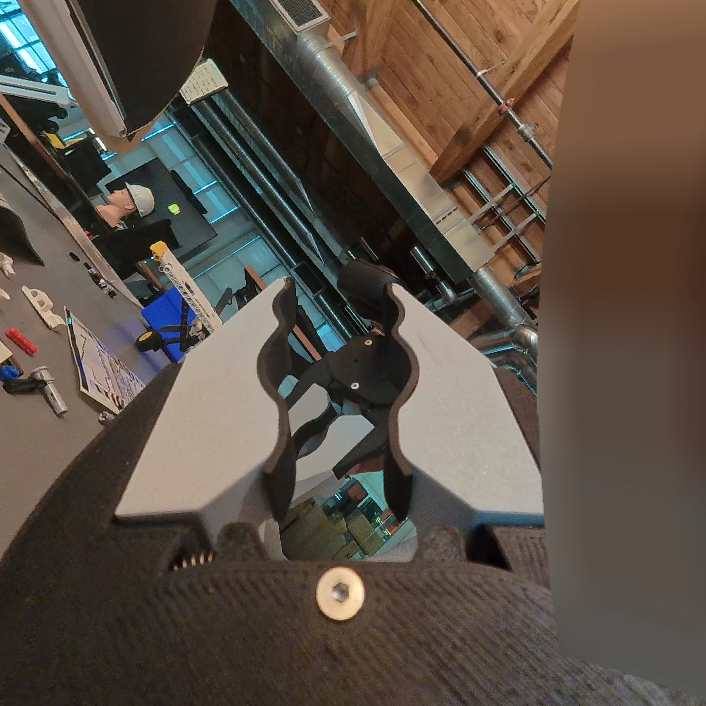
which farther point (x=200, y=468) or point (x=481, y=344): Point (x=481, y=344)
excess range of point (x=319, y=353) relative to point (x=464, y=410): 1.971 m
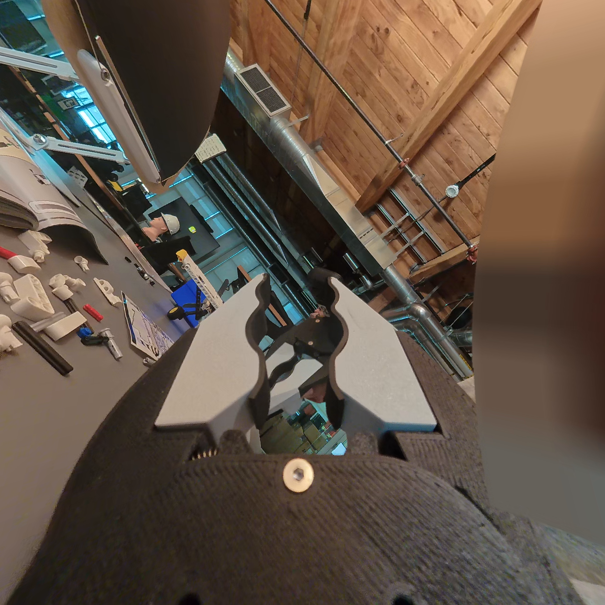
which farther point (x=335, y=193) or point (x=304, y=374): Point (x=335, y=193)
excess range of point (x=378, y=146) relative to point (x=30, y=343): 2.918 m
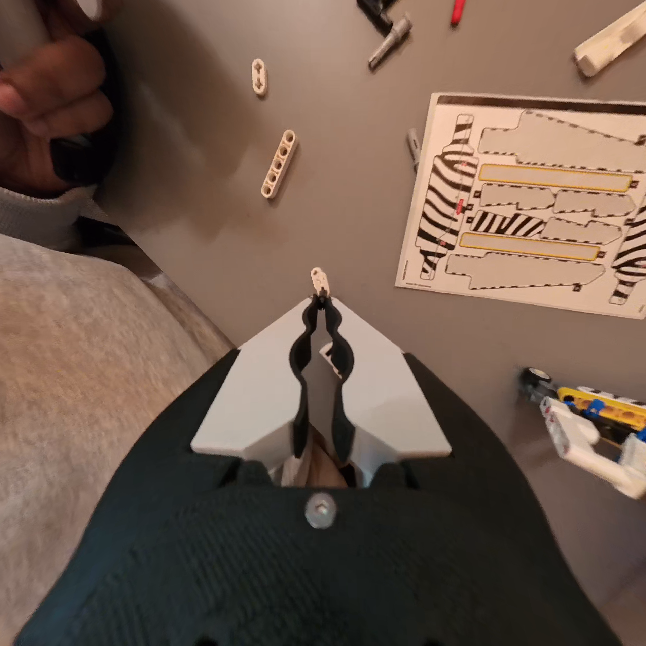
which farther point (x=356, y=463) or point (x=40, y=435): Point (x=40, y=435)
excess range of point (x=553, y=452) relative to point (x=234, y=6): 0.048 m
